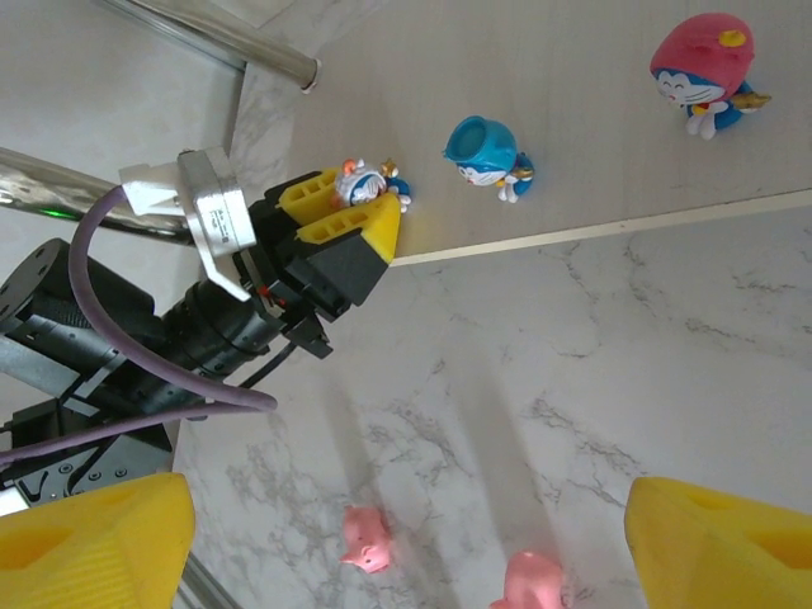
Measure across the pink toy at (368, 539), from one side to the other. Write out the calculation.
Real size ≈ 3.3 cm
Edges: (345, 538), (391, 541)
Size in pixels = √((391 − 345)² + (541 − 538)²) = 46 px
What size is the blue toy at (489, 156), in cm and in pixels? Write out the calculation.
Real size ≈ 4.7 cm
Edges: (458, 125), (525, 192)
Size in pixels = √((525 − 458)² + (192 − 125)²) = 95 px
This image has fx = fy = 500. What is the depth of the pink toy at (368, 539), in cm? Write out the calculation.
Depth = focal length × real size ÷ size in pixels = 500 × 3.3 ÷ 46 = 35.9 cm
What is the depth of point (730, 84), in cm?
16.1
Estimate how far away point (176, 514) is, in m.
0.088
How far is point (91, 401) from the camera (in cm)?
28.0
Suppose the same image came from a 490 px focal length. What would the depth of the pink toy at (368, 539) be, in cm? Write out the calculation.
Depth = focal length × real size ÷ size in pixels = 490 × 3.3 ÷ 46 = 35.2 cm
